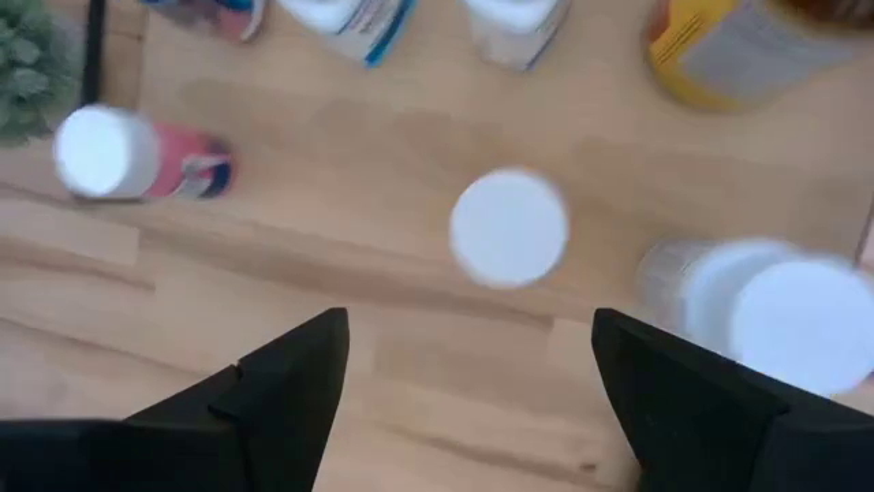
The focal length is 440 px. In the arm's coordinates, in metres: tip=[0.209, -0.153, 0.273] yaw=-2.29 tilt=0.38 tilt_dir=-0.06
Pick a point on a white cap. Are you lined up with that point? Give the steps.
White cap: at (508, 227)
Where the gripper would land: (499, 285)
Error right in the image ≈ 0.004 m
Error up in the image ≈ 0.022 m
Image right, in the arm's axes = (cos(yaw), sin(yaw)) = (cos(-2.29), sin(-2.29)) = (-0.659, -0.752)
Image up, in the arm's axes = (-sin(yaw), cos(yaw)) = (0.752, -0.659)
Move = error right × image right + error up × image up = 0.004 × (-0.659, -0.752) + 0.022 × (0.752, -0.659) = (0.014, -0.018) m
Goal = tip + move = (0.209, -0.153) + (0.014, -0.018) = (0.223, -0.171) m
Length of the move = √(0.014² + (-0.018)²) = 0.023 m
Lined up (within 0.02 m)? 0.023 ≥ 0.02, so no
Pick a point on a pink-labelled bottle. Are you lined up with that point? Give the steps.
Pink-labelled bottle: at (129, 157)
Where the gripper would land: (499, 285)
Error right in the image ≈ -0.157 m
Error up in the image ≈ 0.050 m
Image right, in the arm's axes = (cos(yaw), sin(yaw)) = (cos(-2.29), sin(-2.29)) = (-0.659, -0.752)
Image up, in the arm's axes = (-sin(yaw), cos(yaw)) = (0.752, -0.659)
Move = error right × image right + error up × image up = -0.157 × (-0.659, -0.752) + 0.050 × (0.752, -0.659) = (0.141, 0.085) m
Goal = tip + move = (0.209, -0.153) + (0.141, 0.085) = (0.350, -0.068) m
Length of the move = √(0.141² + 0.085²) = 0.165 m
Lined up (within 0.02 m)? 0.165 ≥ 0.02, so no
